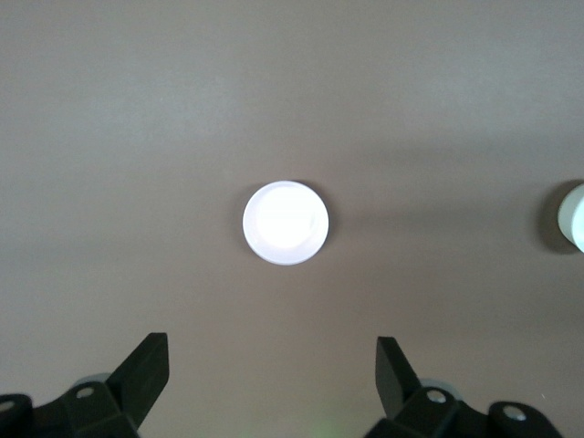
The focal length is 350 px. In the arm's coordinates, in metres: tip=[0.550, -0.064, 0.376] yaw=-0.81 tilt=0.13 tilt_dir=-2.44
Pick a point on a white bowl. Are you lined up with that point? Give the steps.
White bowl: pixel (285, 214)
Spot straight below the gripper: (289, 210)
Gap right in the image ≈ -0.007 m
Gap up in the image ≈ -0.007 m
Image right, in the arm's axes = (cos(yaw), sin(yaw)) = (cos(-0.81), sin(-0.81)) = (0.689, -0.724)
Image up, in the arm's axes = (-sin(yaw), cos(yaw)) = (0.724, 0.689)
Move = gap right * image right + gap up * image up = -0.007 * (0.689, -0.724) + (-0.007) * (0.724, 0.689) = (-0.010, 0.000) m
New position = tip + move = (0.550, -0.064) + (-0.010, 0.000) = (0.540, -0.064) m
Length of the move = sqrt((-0.010)^2 + 0.000^2) = 0.010 m
Lined up (within 0.02 m)? 0.010 < 0.02, so yes
